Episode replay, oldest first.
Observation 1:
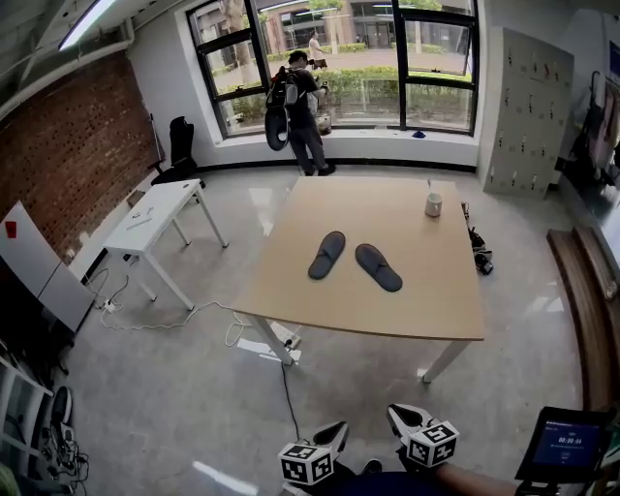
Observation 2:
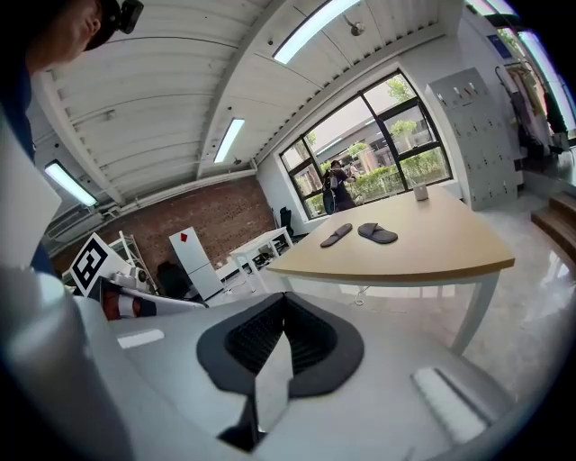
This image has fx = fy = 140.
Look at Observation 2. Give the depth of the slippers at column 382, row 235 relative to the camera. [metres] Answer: Roughly 0.48 metres
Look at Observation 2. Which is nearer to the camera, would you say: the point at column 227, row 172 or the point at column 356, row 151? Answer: The point at column 356, row 151
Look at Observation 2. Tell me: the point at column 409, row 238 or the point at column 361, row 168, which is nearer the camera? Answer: The point at column 409, row 238
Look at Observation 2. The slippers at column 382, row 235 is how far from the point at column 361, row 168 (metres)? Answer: Roughly 2.66 metres
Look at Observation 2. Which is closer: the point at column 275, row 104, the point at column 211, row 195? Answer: The point at column 275, row 104
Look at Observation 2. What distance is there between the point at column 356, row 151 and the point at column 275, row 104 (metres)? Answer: Roughly 1.82 metres
